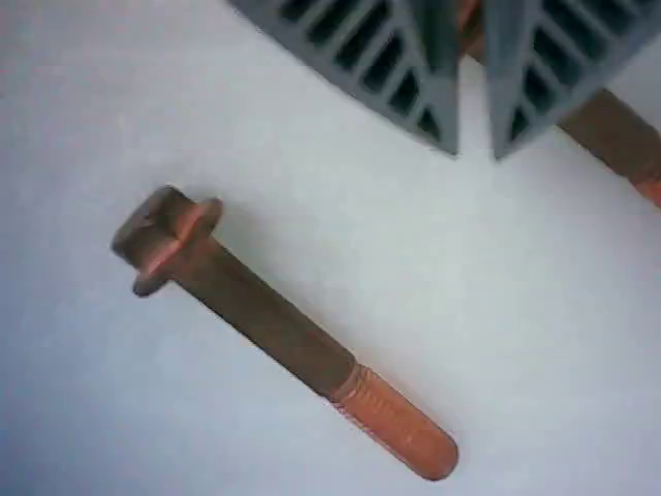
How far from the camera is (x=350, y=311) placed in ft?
0.570

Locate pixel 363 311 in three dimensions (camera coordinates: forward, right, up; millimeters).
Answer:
(174, 16, -26)

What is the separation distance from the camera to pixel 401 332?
171 mm

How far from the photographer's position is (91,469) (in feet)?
0.503

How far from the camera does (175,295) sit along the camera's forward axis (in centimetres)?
17.5

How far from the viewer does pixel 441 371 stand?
16.7 centimetres

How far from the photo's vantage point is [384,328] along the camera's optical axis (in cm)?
17.2

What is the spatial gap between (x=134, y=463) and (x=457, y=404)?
0.110 meters

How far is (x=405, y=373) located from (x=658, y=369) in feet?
0.301

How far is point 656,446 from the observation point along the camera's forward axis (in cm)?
16.0

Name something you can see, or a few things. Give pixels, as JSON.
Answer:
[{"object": "loose copper bolt", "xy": [279, 330]}]

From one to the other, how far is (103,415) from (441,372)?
0.383ft

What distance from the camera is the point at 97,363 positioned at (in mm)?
165

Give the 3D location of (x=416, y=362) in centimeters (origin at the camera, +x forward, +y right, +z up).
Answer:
(16.8, 3.5, -4.3)

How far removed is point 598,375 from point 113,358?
172 millimetres
